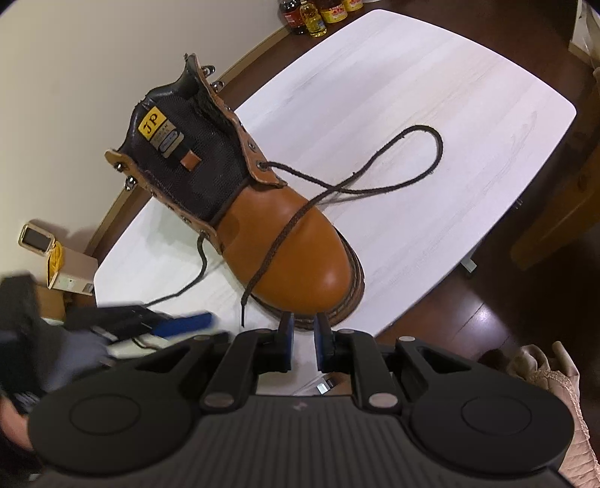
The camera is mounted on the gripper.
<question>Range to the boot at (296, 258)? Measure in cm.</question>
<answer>About 23.0 centimeters</answer>
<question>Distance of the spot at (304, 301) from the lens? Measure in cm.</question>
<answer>About 22.6 centimeters</answer>
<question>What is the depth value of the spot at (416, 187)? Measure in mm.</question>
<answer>About 265 millimeters</answer>
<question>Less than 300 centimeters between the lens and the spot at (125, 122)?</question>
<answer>Yes</answer>
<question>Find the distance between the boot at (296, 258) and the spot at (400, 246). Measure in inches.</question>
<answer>About 4.1 inches</answer>
